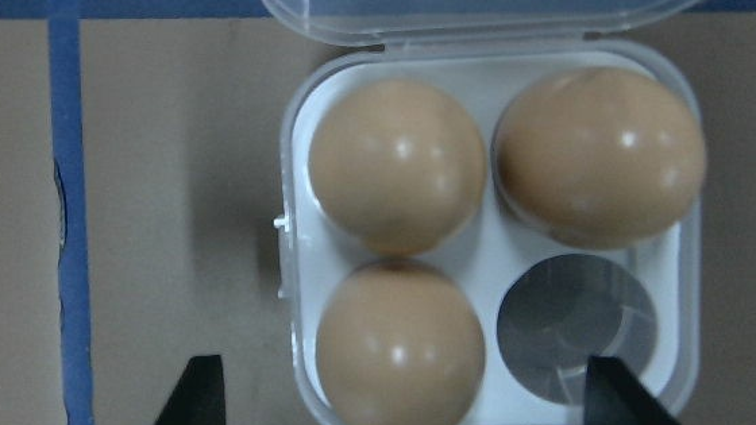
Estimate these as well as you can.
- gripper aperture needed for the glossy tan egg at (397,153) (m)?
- 0.039 m
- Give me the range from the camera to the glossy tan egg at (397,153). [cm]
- 13.2 cm
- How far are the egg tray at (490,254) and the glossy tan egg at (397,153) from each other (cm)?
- 4.9 cm
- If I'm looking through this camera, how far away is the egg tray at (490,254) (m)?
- 0.164 m
